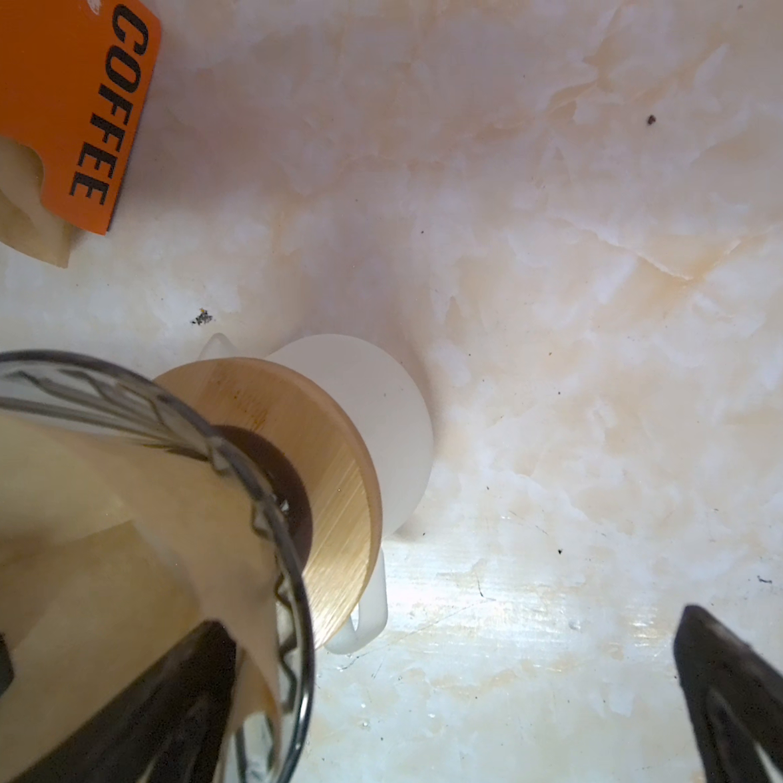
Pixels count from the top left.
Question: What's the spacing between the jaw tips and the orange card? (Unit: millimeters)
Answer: About 261mm.

